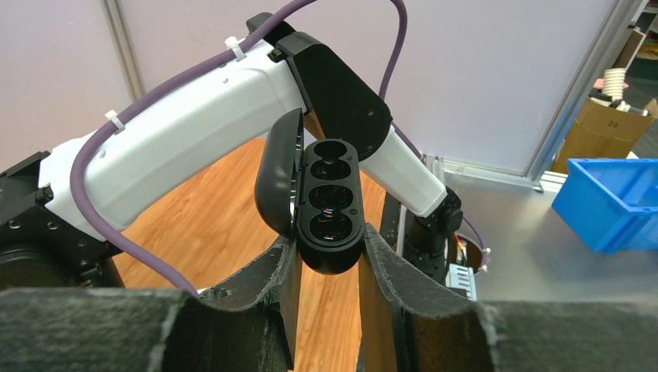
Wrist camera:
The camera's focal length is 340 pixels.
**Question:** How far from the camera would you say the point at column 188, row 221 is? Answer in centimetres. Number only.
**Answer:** 59.8

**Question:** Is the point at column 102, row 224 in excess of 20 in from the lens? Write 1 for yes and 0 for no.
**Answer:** 0

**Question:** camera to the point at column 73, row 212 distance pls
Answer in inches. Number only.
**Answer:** 8.2

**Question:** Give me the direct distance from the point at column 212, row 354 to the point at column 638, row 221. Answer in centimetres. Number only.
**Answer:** 71.8

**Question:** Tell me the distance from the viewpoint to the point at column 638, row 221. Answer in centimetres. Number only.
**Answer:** 54.3

